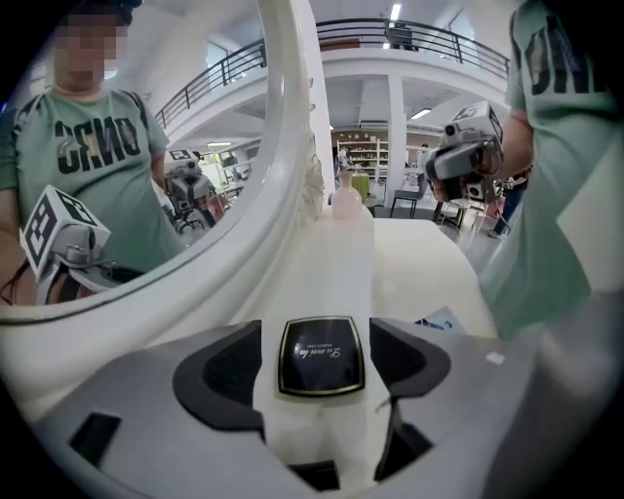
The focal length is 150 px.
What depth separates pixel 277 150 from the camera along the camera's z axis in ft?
0.597

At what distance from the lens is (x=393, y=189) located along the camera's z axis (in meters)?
2.350

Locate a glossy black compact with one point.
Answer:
(323, 357)

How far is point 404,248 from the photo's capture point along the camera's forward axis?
373mm

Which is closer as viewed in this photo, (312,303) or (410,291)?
(312,303)

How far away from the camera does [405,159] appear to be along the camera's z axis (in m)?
2.033

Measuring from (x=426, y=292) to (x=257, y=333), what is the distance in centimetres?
31.1

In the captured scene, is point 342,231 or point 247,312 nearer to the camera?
point 247,312

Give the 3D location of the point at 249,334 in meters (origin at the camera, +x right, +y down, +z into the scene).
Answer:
(-0.034, 0.044, 0.066)

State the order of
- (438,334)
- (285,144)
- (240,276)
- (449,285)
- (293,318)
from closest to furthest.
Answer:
(438,334) < (240,276) < (293,318) < (285,144) < (449,285)

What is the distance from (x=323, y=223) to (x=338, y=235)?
0.218ft

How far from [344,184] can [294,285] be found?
26.5cm

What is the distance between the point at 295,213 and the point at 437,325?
0.953 ft

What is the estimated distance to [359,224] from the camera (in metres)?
0.319

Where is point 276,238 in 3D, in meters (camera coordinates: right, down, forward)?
(-0.037, -0.010, 0.141)

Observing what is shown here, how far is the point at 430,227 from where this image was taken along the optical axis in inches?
17.71

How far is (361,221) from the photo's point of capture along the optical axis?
1.084 feet

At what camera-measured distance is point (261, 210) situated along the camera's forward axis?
14.0cm
